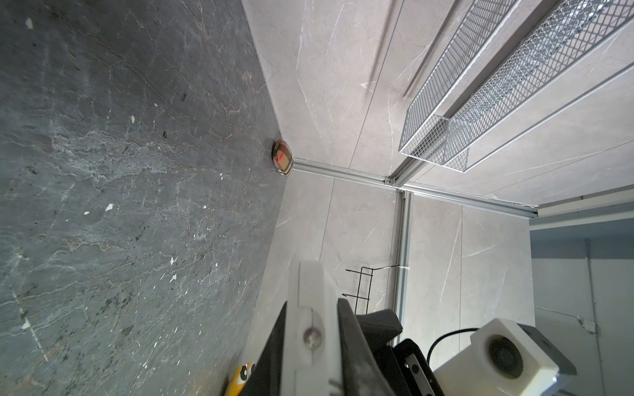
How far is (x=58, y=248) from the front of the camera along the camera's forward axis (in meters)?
0.149

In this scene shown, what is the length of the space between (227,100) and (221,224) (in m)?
0.190

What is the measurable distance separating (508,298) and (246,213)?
0.931 m

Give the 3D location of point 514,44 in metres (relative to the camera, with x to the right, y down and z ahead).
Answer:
(0.288, -0.195, 0.321)

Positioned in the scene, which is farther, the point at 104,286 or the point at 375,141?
the point at 375,141

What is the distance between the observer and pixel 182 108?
23.8 centimetres

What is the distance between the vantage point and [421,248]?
82.2cm

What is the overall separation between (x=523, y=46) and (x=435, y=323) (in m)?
0.773

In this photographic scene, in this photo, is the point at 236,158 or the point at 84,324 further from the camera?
the point at 236,158

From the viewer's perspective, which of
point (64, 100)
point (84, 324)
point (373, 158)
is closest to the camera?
point (64, 100)

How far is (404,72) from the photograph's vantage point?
0.407 meters

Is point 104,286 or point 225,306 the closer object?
point 104,286

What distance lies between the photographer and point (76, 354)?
0.175m

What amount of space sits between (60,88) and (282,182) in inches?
25.18

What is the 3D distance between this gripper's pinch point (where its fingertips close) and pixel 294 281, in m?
0.029

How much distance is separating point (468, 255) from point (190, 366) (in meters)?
0.892

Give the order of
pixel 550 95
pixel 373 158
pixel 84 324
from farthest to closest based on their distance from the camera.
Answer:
pixel 373 158, pixel 550 95, pixel 84 324

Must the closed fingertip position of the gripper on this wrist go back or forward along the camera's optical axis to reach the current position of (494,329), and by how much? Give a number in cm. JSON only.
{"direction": "forward", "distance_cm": 6.2}

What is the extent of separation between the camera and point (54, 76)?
13.1 cm

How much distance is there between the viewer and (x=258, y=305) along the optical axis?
2.494 feet

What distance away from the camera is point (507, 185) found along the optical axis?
723 millimetres

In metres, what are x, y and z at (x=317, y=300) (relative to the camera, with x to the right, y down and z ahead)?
(0.000, 0.034, 0.071)

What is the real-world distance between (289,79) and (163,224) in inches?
14.58

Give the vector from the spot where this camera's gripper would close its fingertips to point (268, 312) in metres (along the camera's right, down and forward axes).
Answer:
(-0.163, 0.345, 0.663)

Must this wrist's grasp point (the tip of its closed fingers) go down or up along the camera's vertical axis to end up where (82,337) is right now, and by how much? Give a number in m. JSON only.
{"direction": "down", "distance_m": 0.061}

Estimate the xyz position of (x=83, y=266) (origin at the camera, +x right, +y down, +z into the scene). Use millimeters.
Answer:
(-176, 55, 167)

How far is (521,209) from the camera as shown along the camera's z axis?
84.0 centimetres
